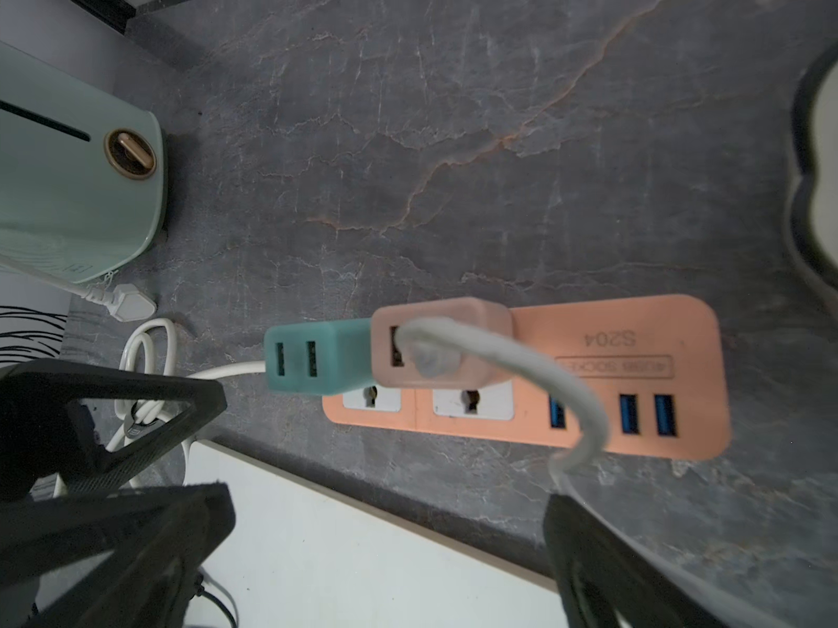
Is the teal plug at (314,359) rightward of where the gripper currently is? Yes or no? no
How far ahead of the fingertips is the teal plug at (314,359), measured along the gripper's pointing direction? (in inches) 2
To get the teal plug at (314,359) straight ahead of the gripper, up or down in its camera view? up
